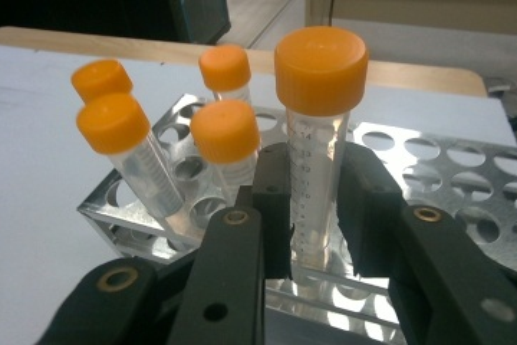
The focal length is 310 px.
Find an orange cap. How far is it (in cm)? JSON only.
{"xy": [322, 58], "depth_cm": 6.0}
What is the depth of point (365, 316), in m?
0.14
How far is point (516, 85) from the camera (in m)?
1.60
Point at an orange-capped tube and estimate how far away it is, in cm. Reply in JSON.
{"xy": [224, 130], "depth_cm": 9.5}
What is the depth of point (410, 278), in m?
0.07
